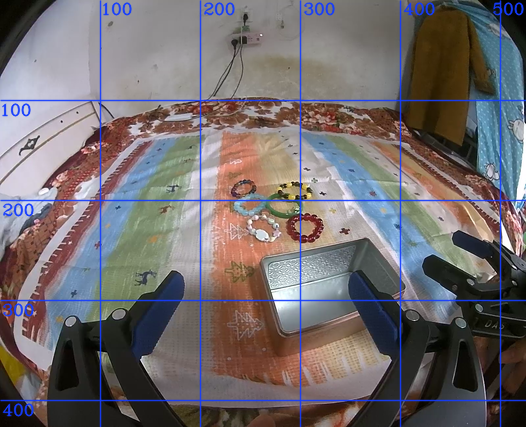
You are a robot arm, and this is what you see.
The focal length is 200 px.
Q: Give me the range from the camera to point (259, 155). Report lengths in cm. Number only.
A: 58.3
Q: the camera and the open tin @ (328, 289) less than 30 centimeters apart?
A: yes
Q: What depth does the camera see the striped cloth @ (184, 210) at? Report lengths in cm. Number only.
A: 36.9
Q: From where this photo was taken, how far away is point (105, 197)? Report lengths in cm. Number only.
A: 39.3
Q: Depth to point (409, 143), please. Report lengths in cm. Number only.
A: 87.6
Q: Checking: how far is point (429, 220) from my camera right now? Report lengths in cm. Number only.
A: 38.3
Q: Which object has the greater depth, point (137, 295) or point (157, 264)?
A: point (157, 264)
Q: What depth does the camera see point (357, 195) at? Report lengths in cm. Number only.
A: 44.1
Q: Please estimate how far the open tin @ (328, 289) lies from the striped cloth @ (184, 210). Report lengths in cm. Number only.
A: 29.2
